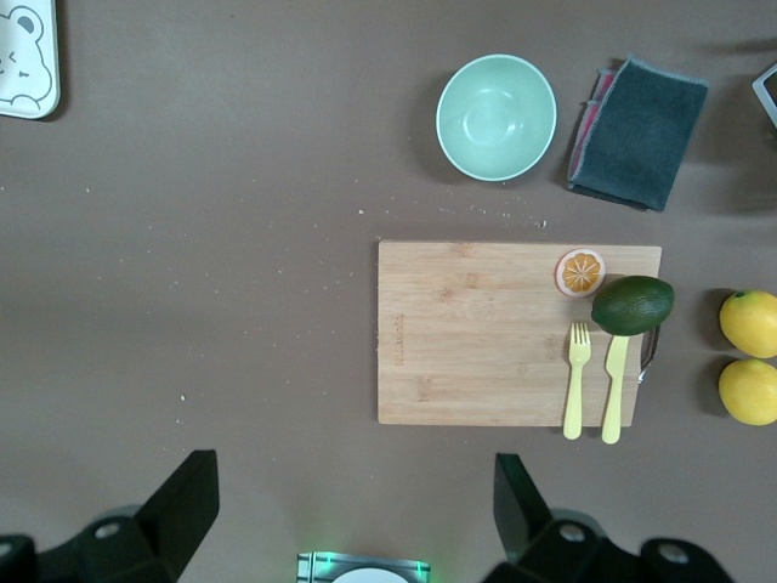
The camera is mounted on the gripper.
Question: How much is the width of the blue bowl near (498,103), in cm? Use a full sentence.
Answer: The breadth of the blue bowl near (498,103) is about 11.9 cm.

